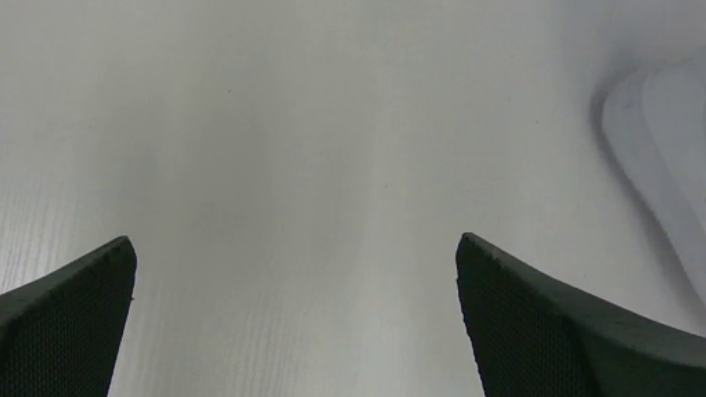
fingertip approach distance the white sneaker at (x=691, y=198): 160 mm
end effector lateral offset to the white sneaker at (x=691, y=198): 294 mm to the right
